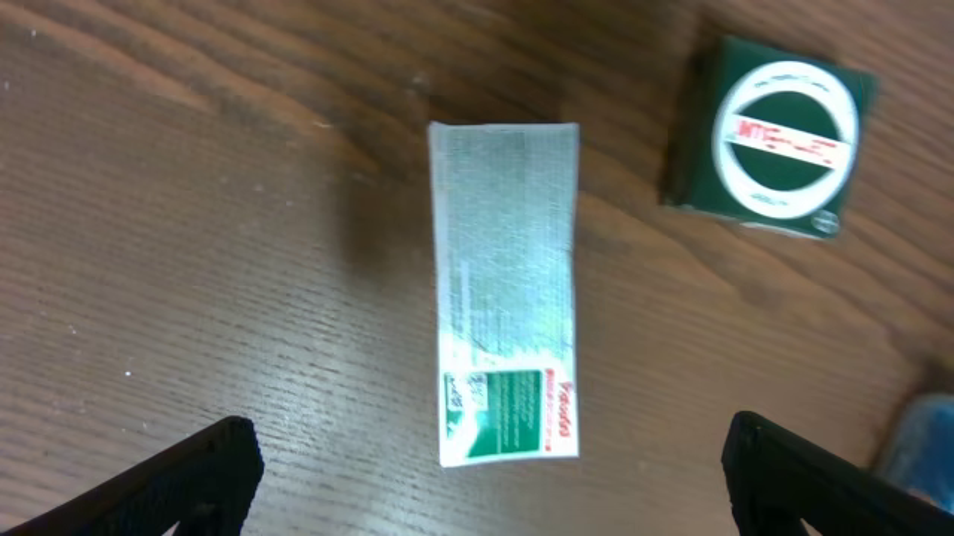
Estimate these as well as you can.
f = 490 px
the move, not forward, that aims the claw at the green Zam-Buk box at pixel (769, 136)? Right: 106 millimetres and up: 39 millimetres.
